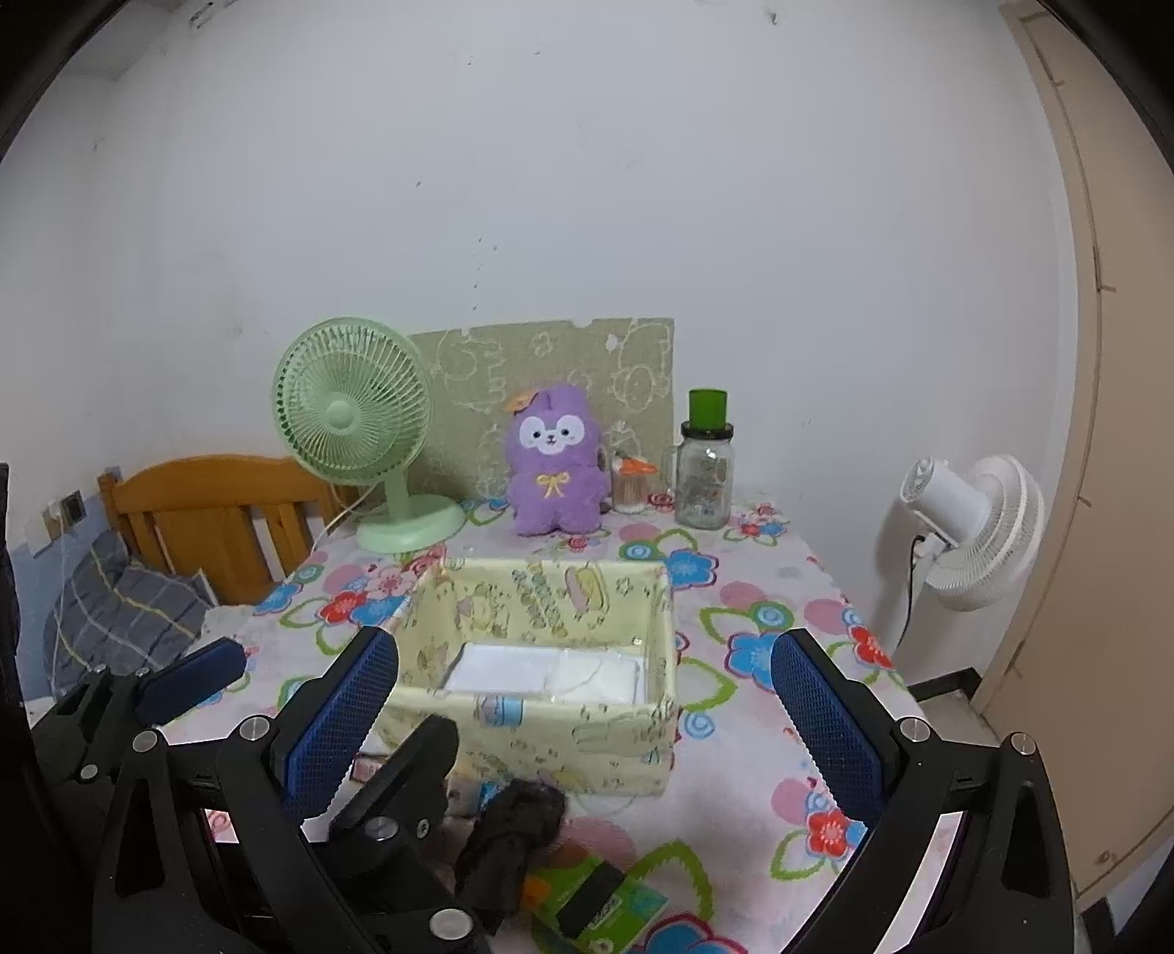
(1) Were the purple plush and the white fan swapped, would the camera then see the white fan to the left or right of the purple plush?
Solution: left
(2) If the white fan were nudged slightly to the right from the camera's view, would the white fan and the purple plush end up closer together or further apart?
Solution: further apart
